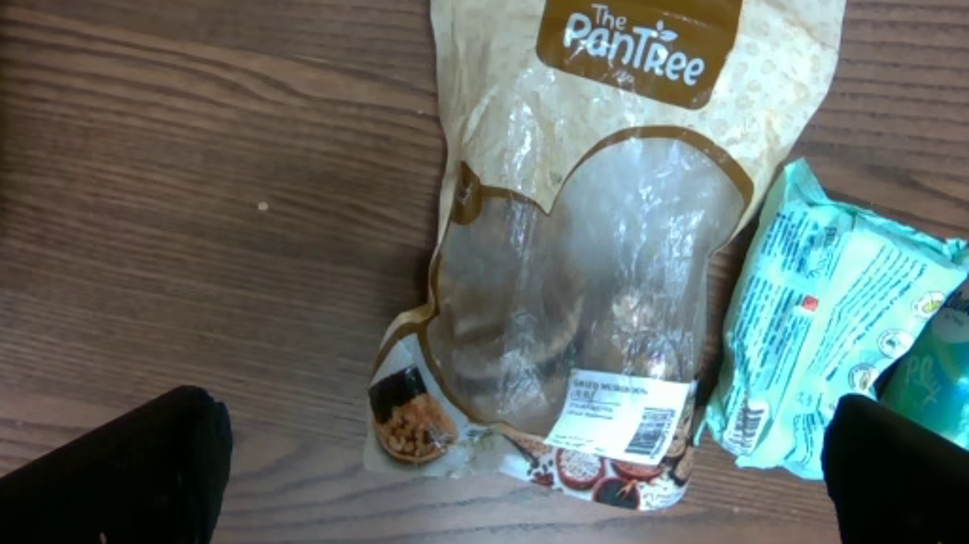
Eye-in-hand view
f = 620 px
If someone wants to set a spoon beside the brown pouch at pixel 639,51 on the same side as the gripper, which side, left or right, in the camera's view should they use?

left

In the camera's view, which way, right or left, should the teal packet at pixel 849,278 be pushed to move it away from the gripper?

right

Starting above the teal packet at pixel 849,278, does the gripper need to move right in the image to reach the brown pouch at pixel 639,51?

no

If you slide a sheet of paper down over the printed photo from its top edge, which of the brown pouch at pixel 639,51 or the teal packet at pixel 849,278 gets hidden first?

the brown pouch

